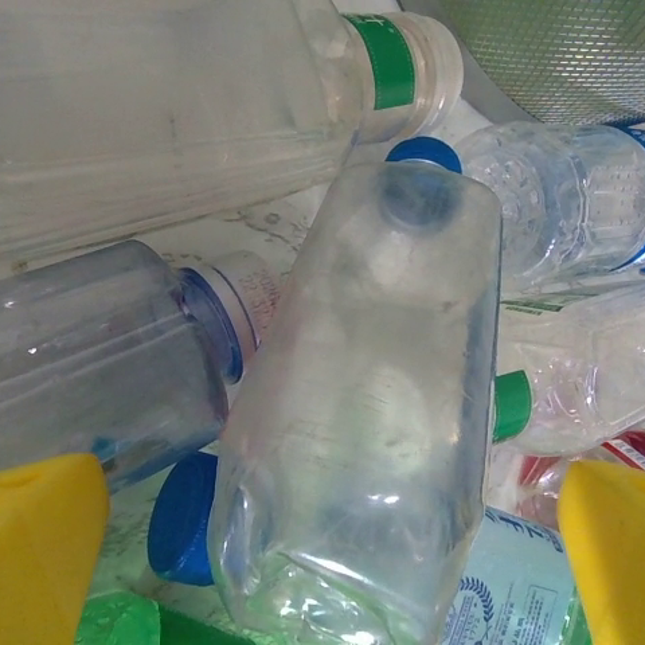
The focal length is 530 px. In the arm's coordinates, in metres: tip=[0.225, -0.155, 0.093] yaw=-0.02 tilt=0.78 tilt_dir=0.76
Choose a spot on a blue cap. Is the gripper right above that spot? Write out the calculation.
Blue cap: at (184, 518)
Spot straight below the gripper: (179, 414)
Offset right in the image ≈ -0.010 m
Offset up in the image ≈ -0.019 m
Image right, in the arm's axes = (cos(yaw), sin(yaw)) = (cos(-0.02), sin(-0.02)) = (1.000, -0.020)
Image up, in the arm's axes = (-sin(yaw), cos(yaw)) = (0.020, 1.000)
Move = offset right * image right + offset up * image up = -0.010 * (1.000, -0.020) + (-0.019) * (0.020, 1.000) = (-0.010, -0.019) m
Goal = tip + move = (0.225, -0.155) + (-0.010, -0.019) = (0.215, -0.174) m
Length of the move = sqrt((-0.010)^2 + (-0.019)^2) = 0.021 m
Lined up (within 0.02 m)? 0.021 >= 0.02, so no
